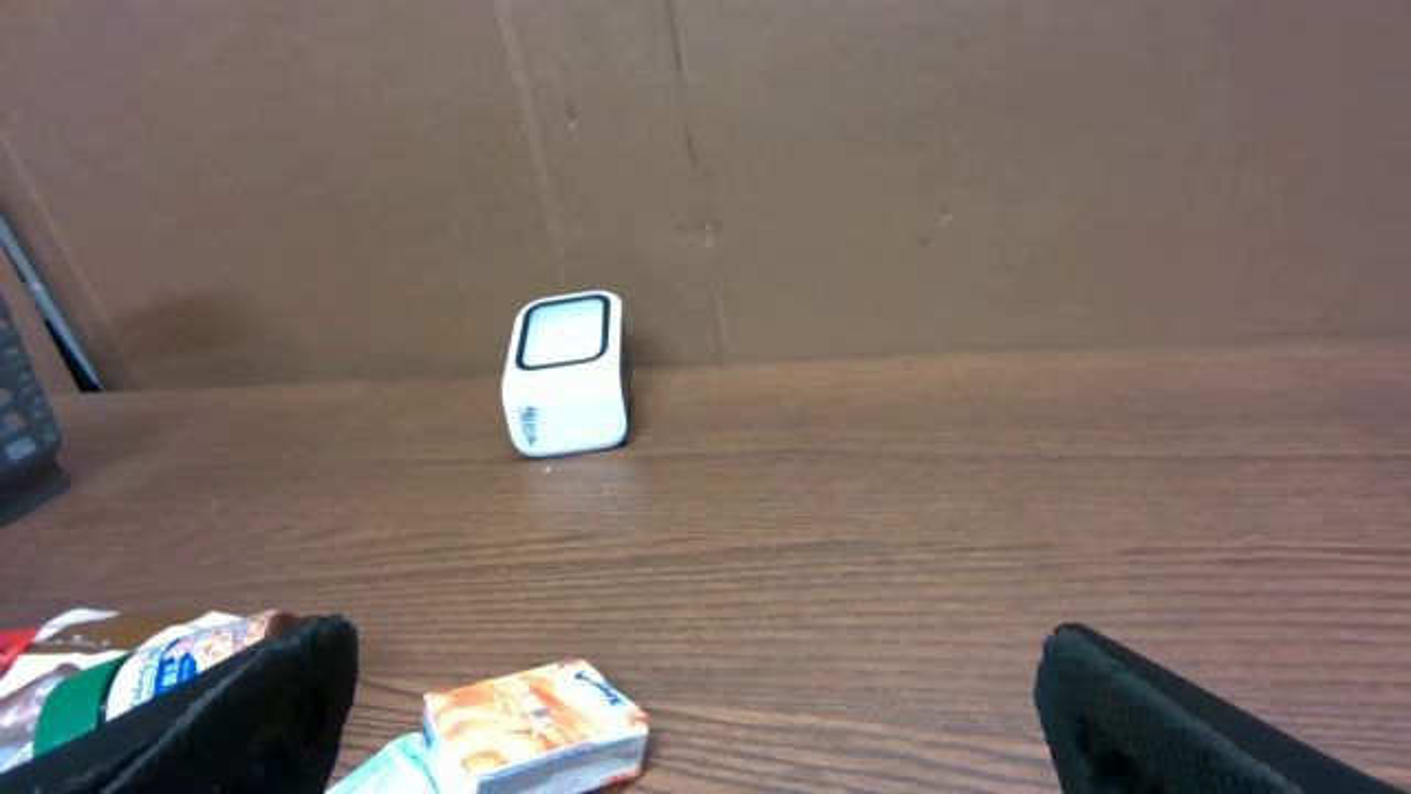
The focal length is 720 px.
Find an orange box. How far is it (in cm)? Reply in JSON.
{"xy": [534, 728], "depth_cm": 26.5}
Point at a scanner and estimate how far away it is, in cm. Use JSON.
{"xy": [567, 373], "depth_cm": 51.9}
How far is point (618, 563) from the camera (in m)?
0.41
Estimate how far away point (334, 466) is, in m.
0.58
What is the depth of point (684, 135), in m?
0.57
